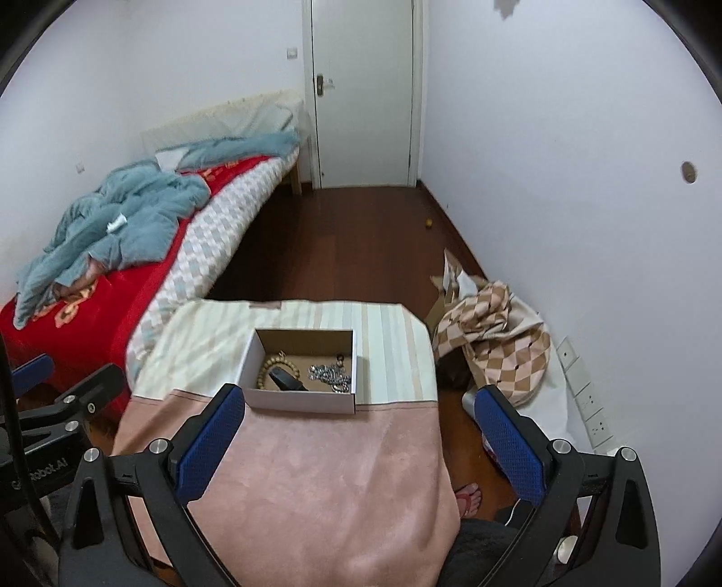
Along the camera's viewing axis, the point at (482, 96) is 37 inches out.
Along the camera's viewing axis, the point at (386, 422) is 16 inches out.
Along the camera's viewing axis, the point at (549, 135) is 24 inches out.
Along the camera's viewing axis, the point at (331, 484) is 13 inches out.
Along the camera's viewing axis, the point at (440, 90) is 56 inches out.
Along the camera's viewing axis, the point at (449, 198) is 66 inches out.
